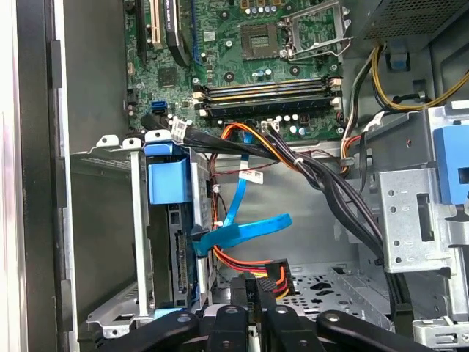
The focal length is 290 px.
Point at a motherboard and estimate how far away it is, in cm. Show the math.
Location: (212, 64)
Edge pixels: (127, 71), (341, 71)
Span in pixels = 341 - 127 = 214 px
Physical span ~ 24.4 cm
Depth = focal length * physical span / span in pixels = 290 * 24.4 / 214 = 33.1 cm
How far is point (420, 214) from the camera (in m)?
0.173
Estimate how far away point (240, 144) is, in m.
0.269
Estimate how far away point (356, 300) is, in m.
0.232
